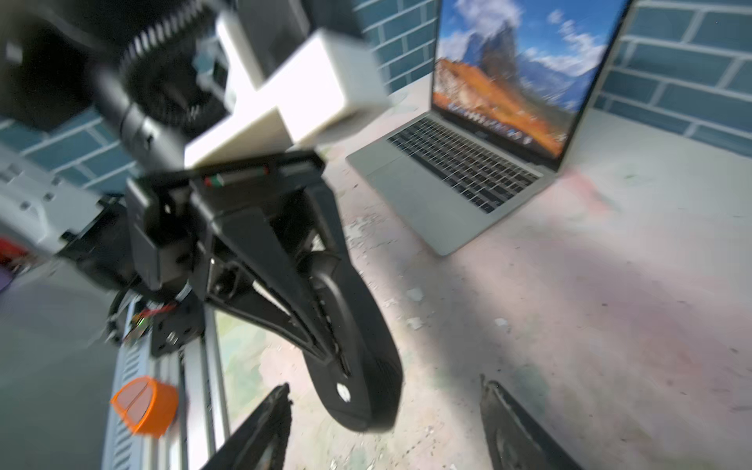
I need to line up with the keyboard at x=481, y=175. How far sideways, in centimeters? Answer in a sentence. The sideways correction needed to align the end effector with the keyboard is 15.8 cm to the right.
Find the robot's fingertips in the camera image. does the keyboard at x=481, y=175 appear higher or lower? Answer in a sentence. In the camera image, the keyboard at x=481, y=175 appears higher than the robot's fingertips.
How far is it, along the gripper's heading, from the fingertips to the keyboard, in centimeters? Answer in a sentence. The along-axis distance from the fingertips to the keyboard works out to 35.7 cm.
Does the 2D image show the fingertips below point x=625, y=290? Yes.
